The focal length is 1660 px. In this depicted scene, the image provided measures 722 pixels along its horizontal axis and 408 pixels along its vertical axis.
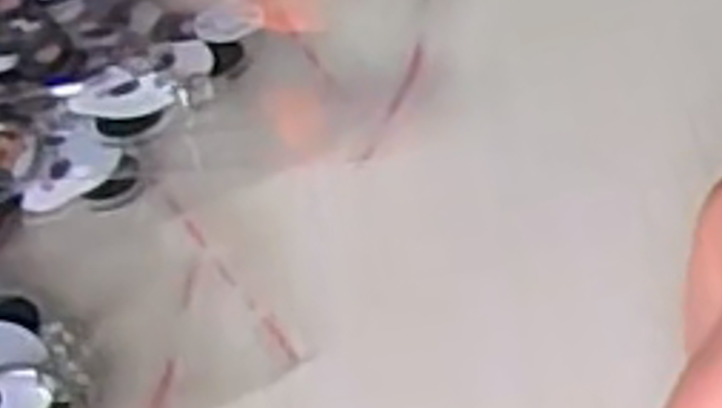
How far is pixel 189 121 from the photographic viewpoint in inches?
13.66

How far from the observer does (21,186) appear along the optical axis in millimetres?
345

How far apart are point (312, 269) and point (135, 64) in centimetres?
6.5

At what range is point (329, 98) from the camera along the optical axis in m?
0.351

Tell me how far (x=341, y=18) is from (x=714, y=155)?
8.7cm

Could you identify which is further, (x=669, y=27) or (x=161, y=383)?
(x=669, y=27)

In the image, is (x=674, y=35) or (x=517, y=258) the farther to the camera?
(x=674, y=35)

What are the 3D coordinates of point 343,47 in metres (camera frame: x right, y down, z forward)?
(-0.004, -0.034, 0.357)

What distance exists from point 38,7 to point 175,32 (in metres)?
0.030

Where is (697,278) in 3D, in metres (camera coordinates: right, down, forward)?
(0.052, 0.012, 0.254)

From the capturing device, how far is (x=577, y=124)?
1.128 feet

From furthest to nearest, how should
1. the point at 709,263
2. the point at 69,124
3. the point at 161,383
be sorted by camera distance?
the point at 69,124 → the point at 161,383 → the point at 709,263

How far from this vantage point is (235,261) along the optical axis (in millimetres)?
328

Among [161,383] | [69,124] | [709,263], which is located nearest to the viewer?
[709,263]

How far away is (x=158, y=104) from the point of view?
349mm

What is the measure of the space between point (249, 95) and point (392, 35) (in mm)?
34

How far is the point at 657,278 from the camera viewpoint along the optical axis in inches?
12.58

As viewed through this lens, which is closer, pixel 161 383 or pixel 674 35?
pixel 161 383

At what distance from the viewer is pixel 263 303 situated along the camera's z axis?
1.057 feet

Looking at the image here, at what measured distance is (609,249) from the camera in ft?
1.064

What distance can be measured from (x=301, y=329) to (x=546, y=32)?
9.0 cm

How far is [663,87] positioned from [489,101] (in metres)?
0.037

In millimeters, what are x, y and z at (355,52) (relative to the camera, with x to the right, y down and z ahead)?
(-1, -33, 357)
